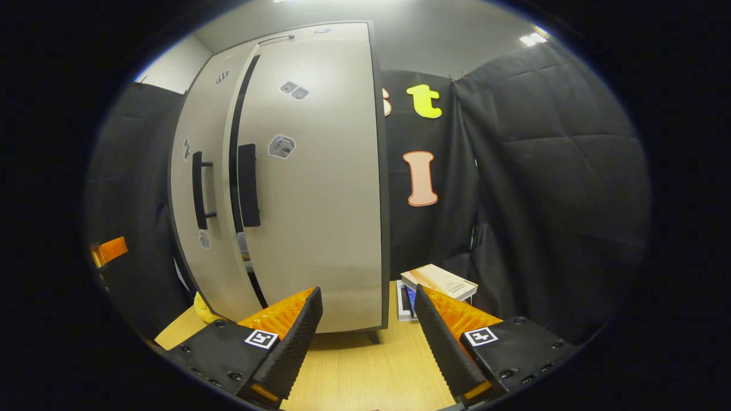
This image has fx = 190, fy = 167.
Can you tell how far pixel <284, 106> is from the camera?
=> ~244 millimeters
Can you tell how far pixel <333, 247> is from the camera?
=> ~302 millimeters
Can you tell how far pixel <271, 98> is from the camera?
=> ~234 millimeters
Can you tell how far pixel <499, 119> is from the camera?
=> ~610 millimeters
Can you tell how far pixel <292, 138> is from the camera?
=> ~258 millimeters
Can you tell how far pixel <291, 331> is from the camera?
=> ~75 millimeters
